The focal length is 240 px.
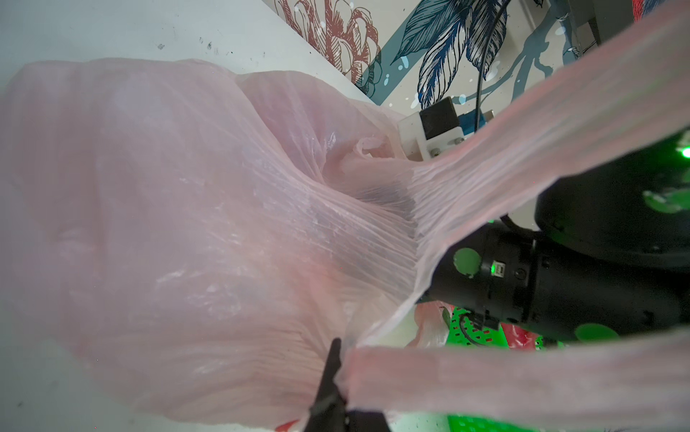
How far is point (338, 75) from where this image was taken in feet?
1.712

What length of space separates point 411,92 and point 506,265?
57.5cm

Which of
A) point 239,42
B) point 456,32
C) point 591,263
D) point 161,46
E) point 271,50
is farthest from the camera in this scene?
point 456,32

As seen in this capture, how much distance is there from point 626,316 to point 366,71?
57.7 centimetres

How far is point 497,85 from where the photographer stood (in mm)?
613

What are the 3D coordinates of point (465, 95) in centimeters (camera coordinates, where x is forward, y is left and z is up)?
(63.1, -31.7, 28.1)

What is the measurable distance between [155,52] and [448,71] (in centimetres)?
58.0

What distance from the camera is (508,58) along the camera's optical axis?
56.6 cm

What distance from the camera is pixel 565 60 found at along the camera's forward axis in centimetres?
57.5

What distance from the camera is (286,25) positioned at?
460 mm

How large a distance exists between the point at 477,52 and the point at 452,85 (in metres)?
0.077

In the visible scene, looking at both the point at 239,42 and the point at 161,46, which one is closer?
the point at 161,46

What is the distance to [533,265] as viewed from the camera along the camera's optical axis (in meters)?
0.126

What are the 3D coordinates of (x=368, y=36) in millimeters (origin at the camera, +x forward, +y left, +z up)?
(511, -54, 344)

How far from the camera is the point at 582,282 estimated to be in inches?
4.48

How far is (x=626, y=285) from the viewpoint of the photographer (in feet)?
0.344

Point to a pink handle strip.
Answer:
(523, 382)

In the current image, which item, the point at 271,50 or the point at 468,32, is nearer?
the point at 271,50
